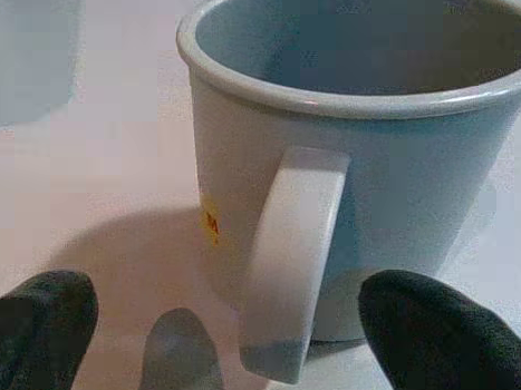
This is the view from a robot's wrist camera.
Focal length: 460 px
**Question:** What would a ruler say the pale mug handle @ column 296, row 226 is, lengthwise? Roughly is fine.
**Answer:** 0.05 m.

**Question:** i wonder if the pale mug handle @ column 296, row 226 is wider than 0.03 m
True or false?
**Answer:** False.

